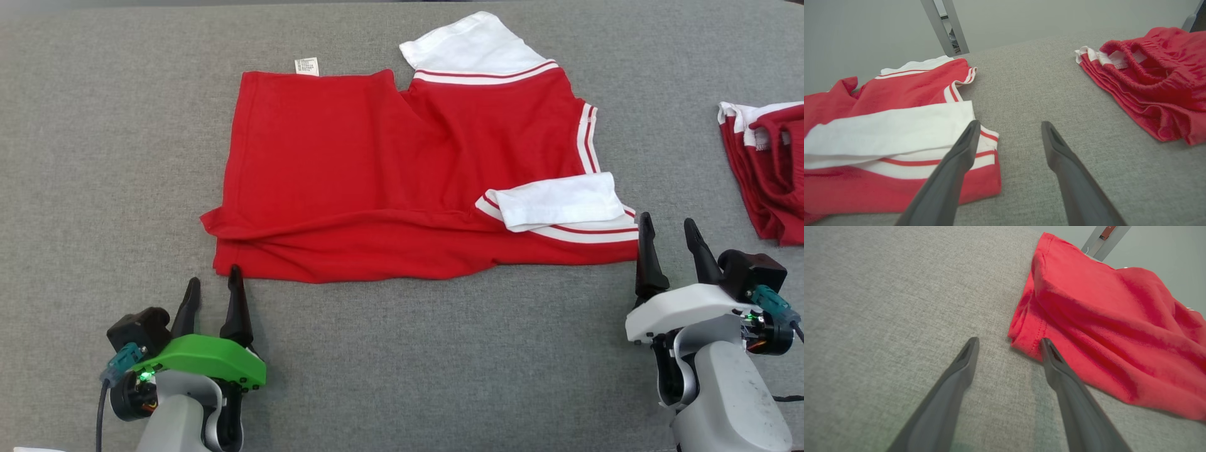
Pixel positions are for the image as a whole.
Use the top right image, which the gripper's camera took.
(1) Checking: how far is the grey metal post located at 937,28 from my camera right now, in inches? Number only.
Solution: 21.5
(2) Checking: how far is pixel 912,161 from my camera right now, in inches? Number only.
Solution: 4.7
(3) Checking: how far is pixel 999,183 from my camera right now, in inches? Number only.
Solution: 4.5
